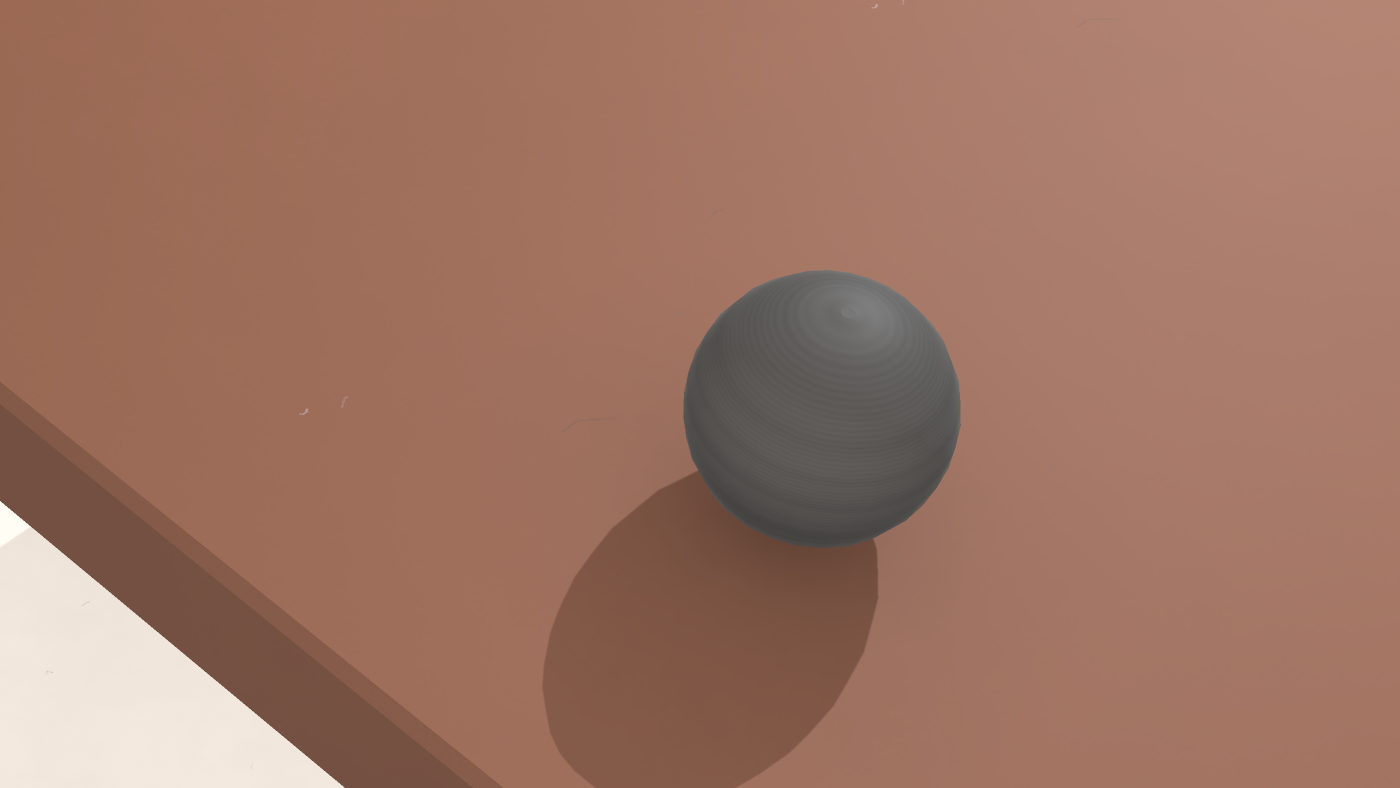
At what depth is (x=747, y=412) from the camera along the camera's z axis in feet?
1.18

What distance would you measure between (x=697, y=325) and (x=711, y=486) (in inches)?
2.00

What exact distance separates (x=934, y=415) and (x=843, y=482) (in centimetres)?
1.7

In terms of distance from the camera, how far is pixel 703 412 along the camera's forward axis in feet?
1.21

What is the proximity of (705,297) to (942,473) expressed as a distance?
0.07 m

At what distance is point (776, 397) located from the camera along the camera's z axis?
0.36 m

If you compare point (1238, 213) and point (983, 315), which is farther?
point (1238, 213)

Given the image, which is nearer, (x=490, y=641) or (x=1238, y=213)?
(x=490, y=641)

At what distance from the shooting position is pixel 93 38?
443 millimetres

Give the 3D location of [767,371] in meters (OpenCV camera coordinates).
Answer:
(0.010, -0.003, 0.360)

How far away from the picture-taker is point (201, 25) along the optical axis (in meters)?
0.45

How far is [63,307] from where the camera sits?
398 millimetres

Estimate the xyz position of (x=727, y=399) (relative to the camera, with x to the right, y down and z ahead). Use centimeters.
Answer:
(0.4, 0.1, 36.3)

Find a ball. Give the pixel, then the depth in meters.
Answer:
(822, 409), 0.357 meters

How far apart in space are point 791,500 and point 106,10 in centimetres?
17.3

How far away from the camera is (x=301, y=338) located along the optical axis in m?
0.40

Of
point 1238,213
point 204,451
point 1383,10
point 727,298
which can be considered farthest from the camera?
point 1383,10

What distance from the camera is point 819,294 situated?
14.39 inches
